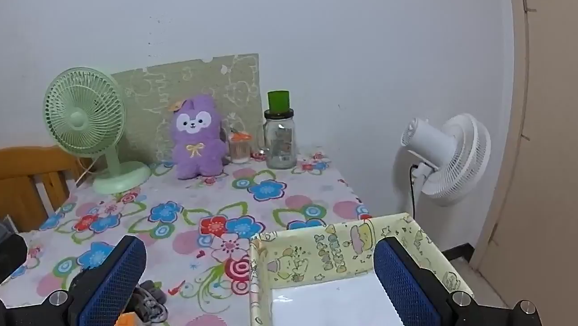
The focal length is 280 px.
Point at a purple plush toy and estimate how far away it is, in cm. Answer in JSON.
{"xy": [197, 153], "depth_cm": 66.0}
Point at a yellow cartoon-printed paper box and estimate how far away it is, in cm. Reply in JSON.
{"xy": [337, 254], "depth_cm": 30.6}
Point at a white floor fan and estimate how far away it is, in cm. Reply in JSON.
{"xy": [454, 155], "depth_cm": 63.6}
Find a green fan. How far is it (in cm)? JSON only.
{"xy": [85, 114], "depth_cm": 50.9}
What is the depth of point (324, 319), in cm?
27.7
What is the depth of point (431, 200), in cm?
69.3
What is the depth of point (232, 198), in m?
0.574
